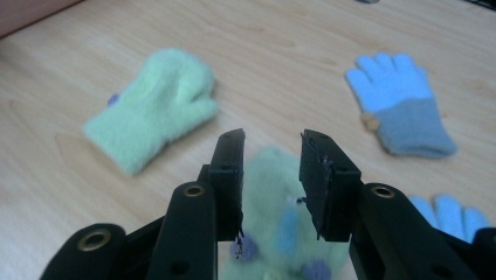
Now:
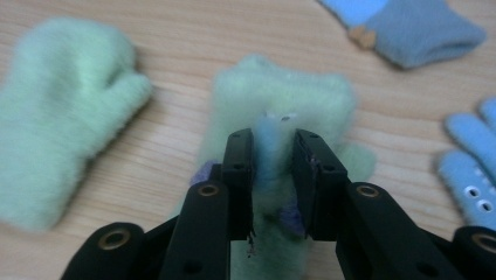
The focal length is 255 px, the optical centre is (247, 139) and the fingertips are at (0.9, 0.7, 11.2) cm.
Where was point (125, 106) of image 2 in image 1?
[198, 117]
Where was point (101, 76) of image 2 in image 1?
[190, 93]
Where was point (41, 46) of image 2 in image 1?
[162, 64]
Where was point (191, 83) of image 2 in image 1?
[242, 114]
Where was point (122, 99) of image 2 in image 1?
[198, 112]
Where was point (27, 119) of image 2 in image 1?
[143, 107]
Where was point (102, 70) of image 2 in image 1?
[192, 90]
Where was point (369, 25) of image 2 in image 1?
[377, 115]
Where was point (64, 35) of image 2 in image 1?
[178, 62]
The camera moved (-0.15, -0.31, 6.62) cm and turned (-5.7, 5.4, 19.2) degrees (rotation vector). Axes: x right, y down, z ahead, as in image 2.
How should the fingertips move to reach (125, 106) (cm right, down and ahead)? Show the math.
Match in image 1: (198, 117)
Lens distortion: small
Without the rotation = (198, 117) rotated by (5.7, -5.4, -19.2) degrees = (163, 113)
Parallax in x = 163 - 125 = 38 px
Pixels from centre = 163 - 247 = -84 px
Depth = (focal length × move right - pixels from centre × move ahead) / parallax = (255 × (-0.15) - (-84) × 6.62) / 38 = (-38.25 - (-556.08)) / 38 = 517.83 / 38 = 13.6 cm
Right of the camera = (x - centre x) × depth / focal length = (125 - 247) × 13.6 / 255 = -6.5 cm
Down from the camera = (y - centre y) × depth / focal length = (106 - 139) × 13.6 / 255 = -1.8 cm
From the fingertips = (right, down, depth) - fingertips = (-6.5, -1.8, 13.6) - (0.9, 0.7, 11.2) = (-7.4, -2.5, 2.4) cm
Between the fingers? no
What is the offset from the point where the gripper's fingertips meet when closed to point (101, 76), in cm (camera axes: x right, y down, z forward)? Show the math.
Match in image 1: (190, 93)
Lens distortion: small
Without the rotation = (190, 93) rotated by (5.7, -5.4, -19.2) degrees = (146, 92)
Parallax in x = 146 - 101 = 45 px
Pixels from centre = 146 - 247 = -101 px
Depth = (focal length × move right - pixels from centre × move ahead) / parallax = (255 × (-0.15) - (-101) × 6.62) / 45 = (-38.25 - (-668.62)) / 45 = 630.37 / 45 = 14.0 cm
Right of the camera = (x - centre x) × depth / focal length = (101 - 247) × 14.0 / 255 = -8.0 cm
Down from the camera = (y - centre y) × depth / focal length = (76 - 139) × 14.0 / 255 = -3.5 cm
From the fingertips = (right, down, depth) - fingertips = (-8.0, -3.5, 14.0) - (0.9, 0.7, 11.2) = (-8.9, -4.2, 2.8) cm
Between the fingers? no
